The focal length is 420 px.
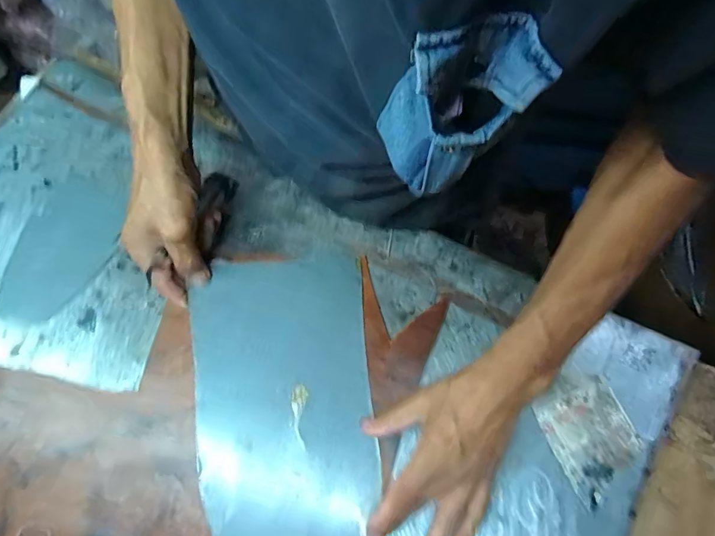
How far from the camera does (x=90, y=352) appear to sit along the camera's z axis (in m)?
0.40

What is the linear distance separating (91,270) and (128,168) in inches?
4.94

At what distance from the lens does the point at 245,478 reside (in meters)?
0.34

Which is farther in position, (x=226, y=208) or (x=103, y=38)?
(x=103, y=38)

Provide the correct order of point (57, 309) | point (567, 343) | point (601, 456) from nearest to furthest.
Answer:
point (567, 343)
point (601, 456)
point (57, 309)

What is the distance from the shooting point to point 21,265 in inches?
17.47

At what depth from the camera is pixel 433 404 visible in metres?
0.32

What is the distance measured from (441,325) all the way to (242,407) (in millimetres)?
198

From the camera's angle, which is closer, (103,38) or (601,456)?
(601,456)

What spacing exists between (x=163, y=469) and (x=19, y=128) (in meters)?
0.42

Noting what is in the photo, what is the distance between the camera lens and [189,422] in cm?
36.7

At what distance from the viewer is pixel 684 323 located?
1051 mm

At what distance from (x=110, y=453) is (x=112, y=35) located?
169.3 cm

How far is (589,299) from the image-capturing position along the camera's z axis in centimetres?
29.8

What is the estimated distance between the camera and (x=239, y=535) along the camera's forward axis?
1.044ft

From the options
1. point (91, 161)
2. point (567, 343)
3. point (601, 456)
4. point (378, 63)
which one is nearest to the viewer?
point (378, 63)

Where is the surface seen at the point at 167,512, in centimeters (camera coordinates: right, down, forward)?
(-15.8, 20.5, 33.5)

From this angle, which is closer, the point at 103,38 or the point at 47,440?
the point at 47,440

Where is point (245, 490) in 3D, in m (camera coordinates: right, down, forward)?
(-0.093, 0.186, 0.334)

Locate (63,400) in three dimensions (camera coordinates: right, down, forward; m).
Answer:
(-0.268, 0.123, 0.378)

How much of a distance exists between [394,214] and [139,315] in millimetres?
270

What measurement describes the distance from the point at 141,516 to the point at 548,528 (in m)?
0.34

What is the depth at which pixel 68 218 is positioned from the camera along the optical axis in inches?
18.16
